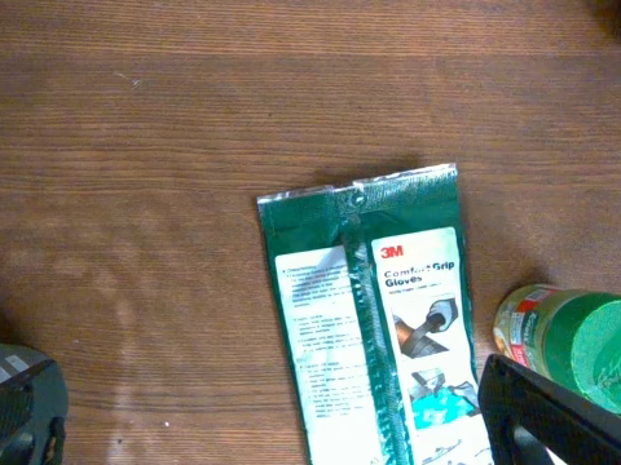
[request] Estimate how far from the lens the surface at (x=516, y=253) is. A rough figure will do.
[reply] 33cm
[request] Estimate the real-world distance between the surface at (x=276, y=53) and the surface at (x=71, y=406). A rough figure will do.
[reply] 31cm
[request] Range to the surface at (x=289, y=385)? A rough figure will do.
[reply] 31cm
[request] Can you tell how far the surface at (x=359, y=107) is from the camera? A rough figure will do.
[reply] 32cm
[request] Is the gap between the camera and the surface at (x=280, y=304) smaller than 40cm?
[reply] yes
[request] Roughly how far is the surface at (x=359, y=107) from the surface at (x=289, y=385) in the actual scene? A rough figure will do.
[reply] 21cm
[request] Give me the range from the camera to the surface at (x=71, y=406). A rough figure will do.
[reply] 30cm
